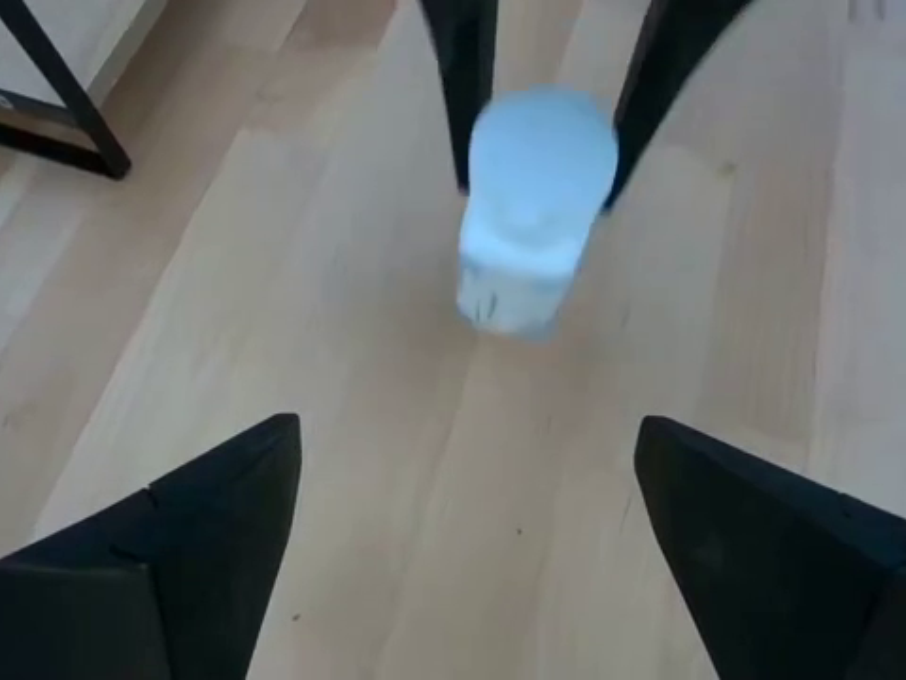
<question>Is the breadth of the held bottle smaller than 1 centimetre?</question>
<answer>no</answer>
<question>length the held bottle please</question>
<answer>8.1 centimetres</answer>
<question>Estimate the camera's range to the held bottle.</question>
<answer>15.8 centimetres</answer>
